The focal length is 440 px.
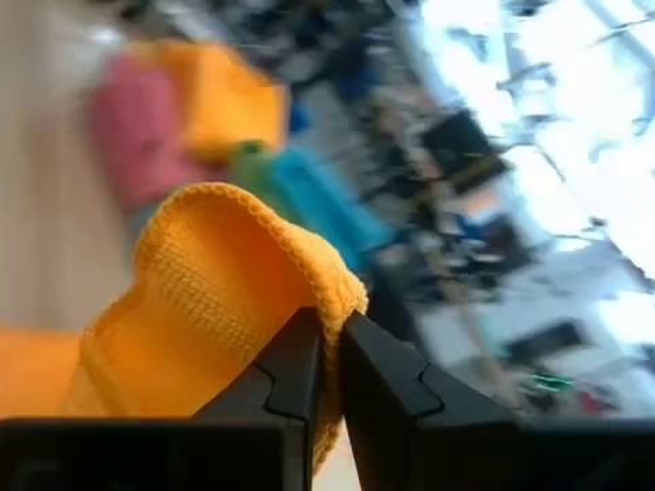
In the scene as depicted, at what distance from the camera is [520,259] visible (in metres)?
2.95

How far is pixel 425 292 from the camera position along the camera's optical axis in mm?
3045

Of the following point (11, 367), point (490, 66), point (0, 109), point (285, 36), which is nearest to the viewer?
point (11, 367)

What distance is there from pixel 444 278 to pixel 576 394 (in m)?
1.02

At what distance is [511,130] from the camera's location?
121.04 inches

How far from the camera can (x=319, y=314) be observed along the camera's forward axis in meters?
0.10

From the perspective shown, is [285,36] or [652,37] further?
[285,36]

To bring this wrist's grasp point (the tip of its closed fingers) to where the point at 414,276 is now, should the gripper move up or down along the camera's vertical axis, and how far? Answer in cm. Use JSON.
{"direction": "down", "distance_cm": 19.0}

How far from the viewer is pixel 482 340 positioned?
290.6 cm

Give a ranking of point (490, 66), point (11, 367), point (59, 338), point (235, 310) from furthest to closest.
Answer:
point (490, 66)
point (59, 338)
point (11, 367)
point (235, 310)

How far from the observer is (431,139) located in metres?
3.15

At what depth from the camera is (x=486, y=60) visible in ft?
10.40

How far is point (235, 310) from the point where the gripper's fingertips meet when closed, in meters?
0.03

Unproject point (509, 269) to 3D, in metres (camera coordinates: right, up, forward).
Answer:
(1.161, -0.154, 2.957)

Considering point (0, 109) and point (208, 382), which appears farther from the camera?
point (0, 109)

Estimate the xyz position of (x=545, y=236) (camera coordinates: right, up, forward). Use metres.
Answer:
(1.370, 0.055, 2.932)

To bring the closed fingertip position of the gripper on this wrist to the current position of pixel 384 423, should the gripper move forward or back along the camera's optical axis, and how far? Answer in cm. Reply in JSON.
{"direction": "back", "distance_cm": 3.6}

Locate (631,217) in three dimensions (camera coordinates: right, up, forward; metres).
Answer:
(1.819, 0.168, 2.820)

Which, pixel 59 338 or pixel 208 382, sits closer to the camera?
pixel 208 382

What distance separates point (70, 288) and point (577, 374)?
10.228 feet

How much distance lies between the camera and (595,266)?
2836mm

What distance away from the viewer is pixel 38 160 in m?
0.26

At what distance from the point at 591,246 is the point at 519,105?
102.0cm

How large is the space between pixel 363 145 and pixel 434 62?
77.3cm

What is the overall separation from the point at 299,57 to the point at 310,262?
157.59 inches

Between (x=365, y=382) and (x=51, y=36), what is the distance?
0.39m

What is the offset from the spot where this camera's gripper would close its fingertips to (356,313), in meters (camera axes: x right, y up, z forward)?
(0.006, 0.003, -0.005)
